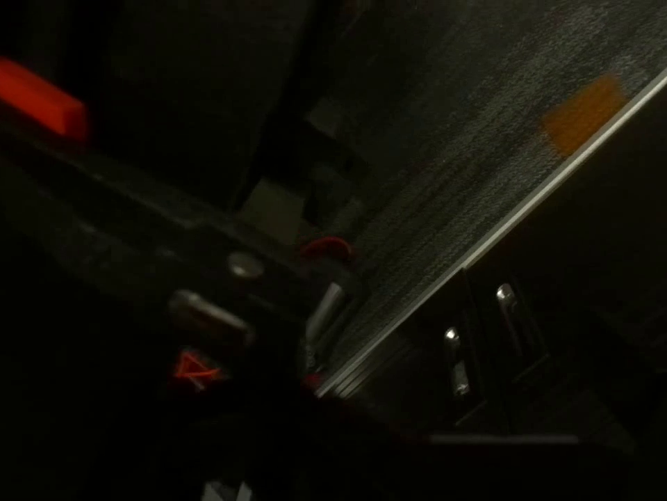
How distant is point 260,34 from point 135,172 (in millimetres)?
44

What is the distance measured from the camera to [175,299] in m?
0.108

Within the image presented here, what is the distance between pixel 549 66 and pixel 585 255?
0.423m

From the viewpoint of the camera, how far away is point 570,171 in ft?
2.653

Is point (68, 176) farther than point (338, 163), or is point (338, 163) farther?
point (338, 163)

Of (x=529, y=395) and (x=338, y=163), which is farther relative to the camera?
(x=529, y=395)

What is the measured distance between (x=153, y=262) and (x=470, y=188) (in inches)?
38.03

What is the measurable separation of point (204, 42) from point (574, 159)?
2.659ft

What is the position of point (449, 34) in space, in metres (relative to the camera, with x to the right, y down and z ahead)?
(0.201, -0.373, 0.878)

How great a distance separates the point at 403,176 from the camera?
1006 mm

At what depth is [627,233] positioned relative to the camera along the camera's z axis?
603 millimetres

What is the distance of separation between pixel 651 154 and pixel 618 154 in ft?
0.220

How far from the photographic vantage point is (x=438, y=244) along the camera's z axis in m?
1.076

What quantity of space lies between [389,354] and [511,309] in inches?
10.53

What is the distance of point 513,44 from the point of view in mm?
880

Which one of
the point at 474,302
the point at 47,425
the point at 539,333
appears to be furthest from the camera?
the point at 474,302

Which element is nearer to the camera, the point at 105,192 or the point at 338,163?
the point at 105,192

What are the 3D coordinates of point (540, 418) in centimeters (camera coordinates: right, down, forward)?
(21.2, 17.2, 51.5)

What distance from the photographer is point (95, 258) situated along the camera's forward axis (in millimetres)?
105

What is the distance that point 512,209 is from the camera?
2.892 ft

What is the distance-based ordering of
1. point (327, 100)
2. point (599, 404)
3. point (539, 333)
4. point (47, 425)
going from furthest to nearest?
1. point (327, 100)
2. point (539, 333)
3. point (599, 404)
4. point (47, 425)

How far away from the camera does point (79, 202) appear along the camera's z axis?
0.360 ft

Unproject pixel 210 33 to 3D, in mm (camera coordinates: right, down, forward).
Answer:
(-29, -52, 123)
